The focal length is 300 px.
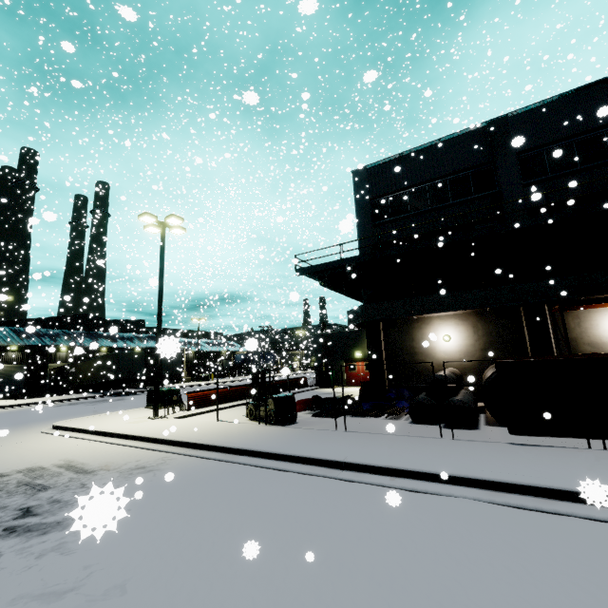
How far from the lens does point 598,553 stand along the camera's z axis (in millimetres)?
3846

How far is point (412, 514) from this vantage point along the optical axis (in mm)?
4996

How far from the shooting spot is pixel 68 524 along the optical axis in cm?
524

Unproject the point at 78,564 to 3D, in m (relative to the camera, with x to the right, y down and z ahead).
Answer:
(-3.06, 3.54, 4.12)

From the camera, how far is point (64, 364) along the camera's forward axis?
132ft

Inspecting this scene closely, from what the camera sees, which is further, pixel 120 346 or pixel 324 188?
pixel 120 346

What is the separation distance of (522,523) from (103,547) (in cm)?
627

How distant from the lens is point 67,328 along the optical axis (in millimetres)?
40844

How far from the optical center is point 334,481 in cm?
654

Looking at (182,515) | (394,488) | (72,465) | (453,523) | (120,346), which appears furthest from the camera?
(120,346)

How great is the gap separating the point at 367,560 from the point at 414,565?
1.90ft

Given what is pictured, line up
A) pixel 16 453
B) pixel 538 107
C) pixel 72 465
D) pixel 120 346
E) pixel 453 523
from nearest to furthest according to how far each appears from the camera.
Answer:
pixel 453 523 → pixel 72 465 → pixel 16 453 → pixel 538 107 → pixel 120 346

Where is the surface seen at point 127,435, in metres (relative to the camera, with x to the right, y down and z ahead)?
(-6.45, 4.82, 11.13)

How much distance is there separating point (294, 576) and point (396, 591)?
1193mm

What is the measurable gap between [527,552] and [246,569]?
3620 mm

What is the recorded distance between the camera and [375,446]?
809cm

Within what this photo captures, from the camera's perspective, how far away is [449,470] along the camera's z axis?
601cm

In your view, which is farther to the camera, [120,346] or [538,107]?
[120,346]

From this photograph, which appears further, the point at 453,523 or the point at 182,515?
the point at 182,515

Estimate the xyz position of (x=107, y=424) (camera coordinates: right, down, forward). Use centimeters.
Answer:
(-872, 534, 1352)

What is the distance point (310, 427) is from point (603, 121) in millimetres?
19654

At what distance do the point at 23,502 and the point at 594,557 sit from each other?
9773 mm

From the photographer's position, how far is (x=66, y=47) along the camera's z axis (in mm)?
4379
